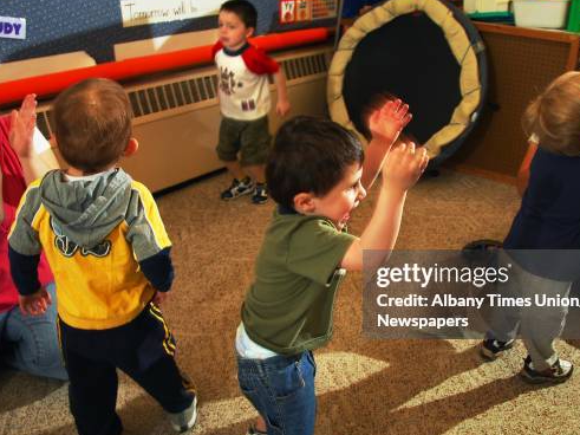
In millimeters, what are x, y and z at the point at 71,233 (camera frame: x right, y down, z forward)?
(-424, 31, 1107)

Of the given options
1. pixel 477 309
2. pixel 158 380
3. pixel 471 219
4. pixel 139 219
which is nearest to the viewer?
pixel 139 219

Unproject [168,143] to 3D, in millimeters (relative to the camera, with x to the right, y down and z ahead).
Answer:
(-587, -357, 2739)

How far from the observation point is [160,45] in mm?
2617

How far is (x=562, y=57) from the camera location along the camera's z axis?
2514 mm

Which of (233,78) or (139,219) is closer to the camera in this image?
(139,219)

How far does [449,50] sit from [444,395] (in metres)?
1.73

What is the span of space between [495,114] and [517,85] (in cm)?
18

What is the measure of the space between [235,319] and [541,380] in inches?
38.3

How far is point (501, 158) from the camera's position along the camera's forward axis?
290cm

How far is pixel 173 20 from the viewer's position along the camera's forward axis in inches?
103

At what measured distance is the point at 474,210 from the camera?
2631mm

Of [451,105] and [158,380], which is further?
[451,105]

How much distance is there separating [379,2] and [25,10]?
5.65 feet

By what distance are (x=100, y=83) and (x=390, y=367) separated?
117 centimetres

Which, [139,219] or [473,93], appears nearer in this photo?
[139,219]

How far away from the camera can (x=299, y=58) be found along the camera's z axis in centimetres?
322

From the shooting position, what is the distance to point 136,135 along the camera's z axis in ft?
8.50

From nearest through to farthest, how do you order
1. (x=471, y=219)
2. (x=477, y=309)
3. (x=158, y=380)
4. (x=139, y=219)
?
1. (x=139, y=219)
2. (x=158, y=380)
3. (x=477, y=309)
4. (x=471, y=219)

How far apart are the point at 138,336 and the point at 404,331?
3.11 ft

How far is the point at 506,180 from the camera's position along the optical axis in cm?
290

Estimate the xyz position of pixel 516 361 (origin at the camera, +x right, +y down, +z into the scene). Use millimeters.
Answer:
(700, 443, 1747)

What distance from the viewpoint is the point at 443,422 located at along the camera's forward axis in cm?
154
